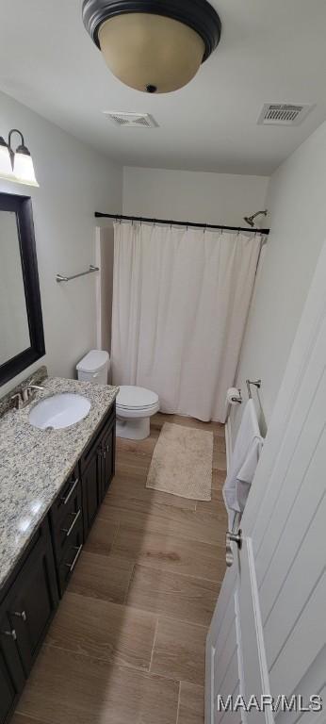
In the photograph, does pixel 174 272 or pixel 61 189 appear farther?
pixel 174 272

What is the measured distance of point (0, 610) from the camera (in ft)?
3.04

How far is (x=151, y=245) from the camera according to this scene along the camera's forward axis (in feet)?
8.11

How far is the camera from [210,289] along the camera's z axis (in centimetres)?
252

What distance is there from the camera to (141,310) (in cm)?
270

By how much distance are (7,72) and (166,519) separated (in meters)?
2.37

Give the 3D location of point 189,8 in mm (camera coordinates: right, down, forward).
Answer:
(58, -762, 643)

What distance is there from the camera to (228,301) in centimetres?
252

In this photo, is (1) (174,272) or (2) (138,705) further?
(1) (174,272)

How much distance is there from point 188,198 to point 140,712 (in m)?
3.38

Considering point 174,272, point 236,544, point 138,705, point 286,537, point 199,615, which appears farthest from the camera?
point 174,272

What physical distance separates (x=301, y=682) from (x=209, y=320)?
233 centimetres

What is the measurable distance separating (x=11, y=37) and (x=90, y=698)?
2.36 metres

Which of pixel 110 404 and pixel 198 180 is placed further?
pixel 198 180

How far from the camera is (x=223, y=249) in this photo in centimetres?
238

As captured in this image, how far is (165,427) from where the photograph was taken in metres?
2.86

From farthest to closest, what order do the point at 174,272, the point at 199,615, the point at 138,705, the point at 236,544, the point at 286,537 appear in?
the point at 174,272
the point at 199,615
the point at 138,705
the point at 236,544
the point at 286,537

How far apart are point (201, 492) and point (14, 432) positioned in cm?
142

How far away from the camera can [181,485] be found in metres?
2.26

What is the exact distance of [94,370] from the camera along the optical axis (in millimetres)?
2328

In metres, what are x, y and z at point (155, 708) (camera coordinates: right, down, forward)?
(-0.03, 1.44, 1.24)

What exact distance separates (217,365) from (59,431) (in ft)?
5.44

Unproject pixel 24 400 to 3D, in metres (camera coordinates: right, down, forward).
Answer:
(-0.78, 0.21, 1.67)
